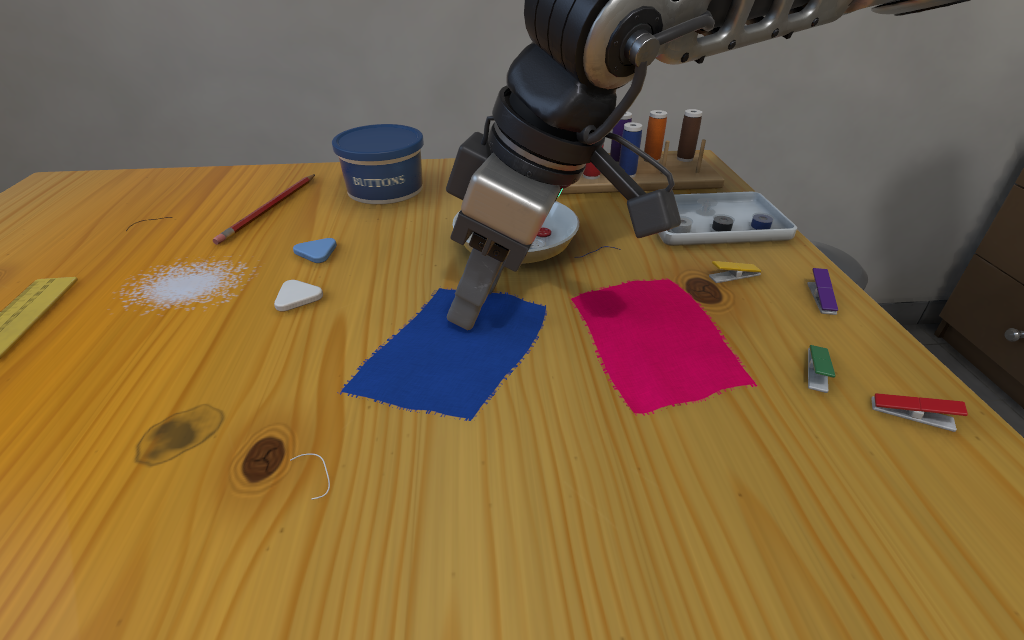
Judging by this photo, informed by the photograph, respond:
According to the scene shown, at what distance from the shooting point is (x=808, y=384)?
14.37 inches

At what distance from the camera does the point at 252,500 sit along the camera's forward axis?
29.6 centimetres

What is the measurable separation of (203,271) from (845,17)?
4.332 ft

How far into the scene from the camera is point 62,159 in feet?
3.90

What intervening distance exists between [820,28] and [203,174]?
1224 mm

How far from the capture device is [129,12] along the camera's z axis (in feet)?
3.41

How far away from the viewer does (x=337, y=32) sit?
42.81 inches

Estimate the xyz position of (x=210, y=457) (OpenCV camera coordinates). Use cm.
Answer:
(-17.7, 8.1, 32.0)

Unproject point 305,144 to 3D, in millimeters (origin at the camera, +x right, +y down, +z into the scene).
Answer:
(-460, -391, 1212)

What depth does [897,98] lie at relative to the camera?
4.128 ft

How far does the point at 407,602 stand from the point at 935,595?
0.24 metres

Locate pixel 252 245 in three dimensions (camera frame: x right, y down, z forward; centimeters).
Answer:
(-25.1, -7.2, 52.7)

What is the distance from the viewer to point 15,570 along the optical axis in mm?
265

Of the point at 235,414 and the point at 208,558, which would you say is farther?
the point at 235,414

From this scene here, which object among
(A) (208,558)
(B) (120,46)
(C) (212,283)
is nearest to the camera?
(A) (208,558)

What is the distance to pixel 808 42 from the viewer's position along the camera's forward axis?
1.17 metres

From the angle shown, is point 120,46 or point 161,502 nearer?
point 161,502

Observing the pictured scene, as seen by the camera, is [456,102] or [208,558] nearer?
[208,558]

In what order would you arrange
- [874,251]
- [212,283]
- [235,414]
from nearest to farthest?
[235,414], [212,283], [874,251]

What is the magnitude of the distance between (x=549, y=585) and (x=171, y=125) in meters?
1.29

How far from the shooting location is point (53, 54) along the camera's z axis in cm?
107.1

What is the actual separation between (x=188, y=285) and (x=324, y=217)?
0.15 meters

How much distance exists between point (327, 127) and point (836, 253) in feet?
3.90
